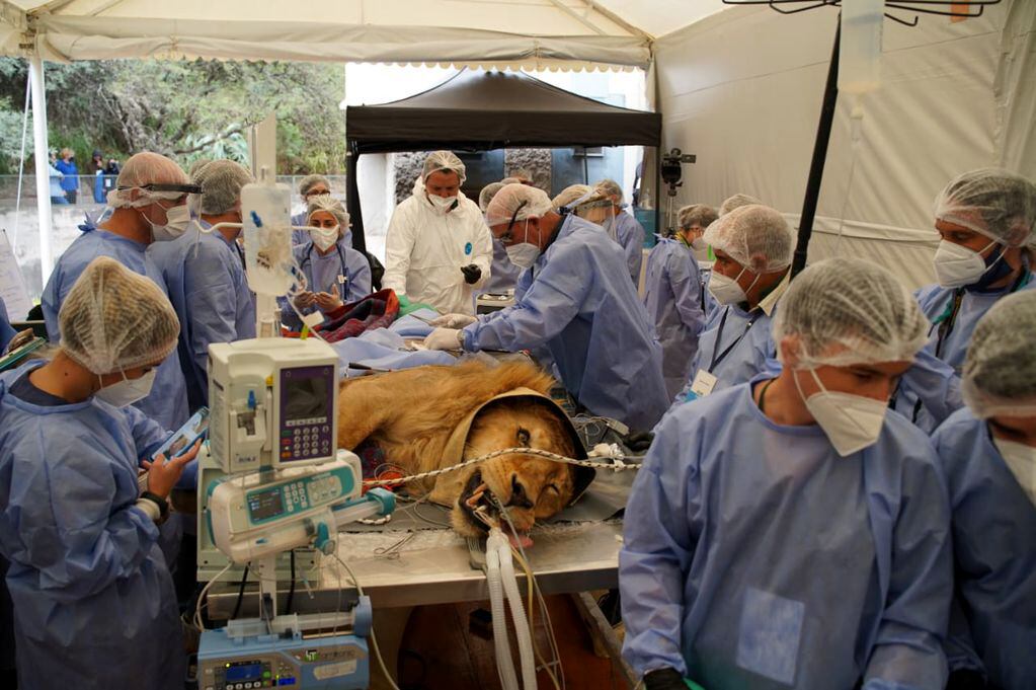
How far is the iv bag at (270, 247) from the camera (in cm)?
172.1
